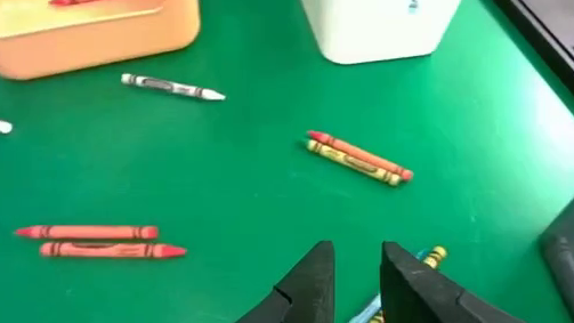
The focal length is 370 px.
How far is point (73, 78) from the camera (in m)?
0.329
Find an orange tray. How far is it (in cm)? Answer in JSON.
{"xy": [35, 40], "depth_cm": 28.9}
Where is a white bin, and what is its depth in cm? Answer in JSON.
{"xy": [370, 29], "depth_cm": 33.0}
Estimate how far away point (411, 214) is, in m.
0.282
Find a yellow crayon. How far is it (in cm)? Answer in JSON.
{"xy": [380, 174], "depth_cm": 29.0}
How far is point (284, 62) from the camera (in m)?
0.358
